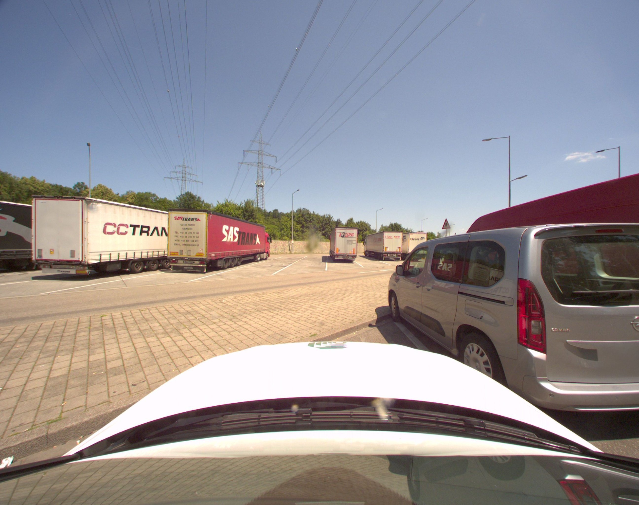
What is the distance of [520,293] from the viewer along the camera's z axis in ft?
6.91

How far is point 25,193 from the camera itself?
7337 centimetres

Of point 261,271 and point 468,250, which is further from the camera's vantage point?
point 261,271

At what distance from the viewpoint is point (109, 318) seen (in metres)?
4.88

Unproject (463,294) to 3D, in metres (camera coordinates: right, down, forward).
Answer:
(1.59, 0.49, 2.74)

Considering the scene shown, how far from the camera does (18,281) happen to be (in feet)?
36.6

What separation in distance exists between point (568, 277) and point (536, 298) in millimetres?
332

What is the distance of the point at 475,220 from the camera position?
6.92 meters

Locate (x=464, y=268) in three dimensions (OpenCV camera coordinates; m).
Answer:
(1.67, 0.20, 2.84)

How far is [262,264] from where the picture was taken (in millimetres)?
22606

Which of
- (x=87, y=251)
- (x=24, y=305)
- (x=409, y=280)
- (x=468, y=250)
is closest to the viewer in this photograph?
(x=468, y=250)

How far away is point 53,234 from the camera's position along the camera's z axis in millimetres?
11453

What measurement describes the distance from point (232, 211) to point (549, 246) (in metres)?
45.3

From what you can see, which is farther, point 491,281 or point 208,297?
point 208,297

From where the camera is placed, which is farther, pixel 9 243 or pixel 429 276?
pixel 9 243

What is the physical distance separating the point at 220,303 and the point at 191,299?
172 centimetres

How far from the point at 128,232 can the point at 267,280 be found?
8.87 meters

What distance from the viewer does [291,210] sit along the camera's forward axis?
186 feet

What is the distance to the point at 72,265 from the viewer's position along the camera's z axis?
41.7 ft

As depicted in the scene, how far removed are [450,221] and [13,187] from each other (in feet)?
389

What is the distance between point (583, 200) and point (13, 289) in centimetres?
1765

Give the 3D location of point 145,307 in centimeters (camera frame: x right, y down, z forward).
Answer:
(-429, 134, 573)

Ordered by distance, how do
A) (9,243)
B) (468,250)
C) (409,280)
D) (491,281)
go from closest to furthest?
(491,281) → (468,250) → (409,280) → (9,243)
